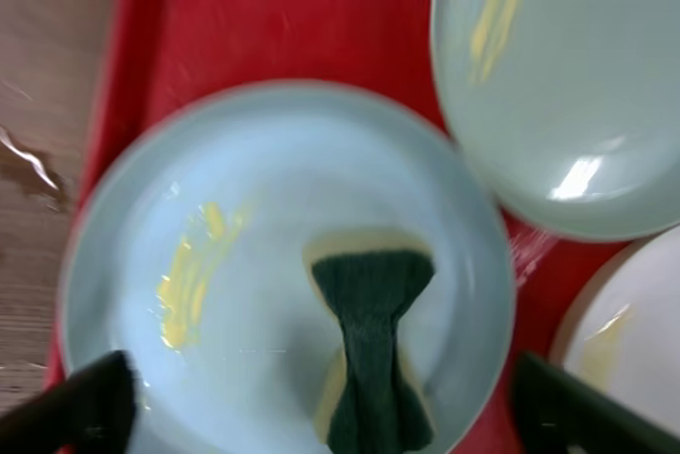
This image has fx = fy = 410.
Query: what's the in-plane offset to the tray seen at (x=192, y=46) from the tool tip's line
Answer in m. Answer in JSON. Use signs: + is left and down.
Result: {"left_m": 0.053, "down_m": -0.066}
Query: distance gripper fingertips→the sponge? Answer in m. Answer in JSON.
Result: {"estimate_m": 0.065}
Query: If we only count the gripper's forward direction, how far is the tray from the fingertips? Answer in m. Answer in JSON.
Result: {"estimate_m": 0.112}
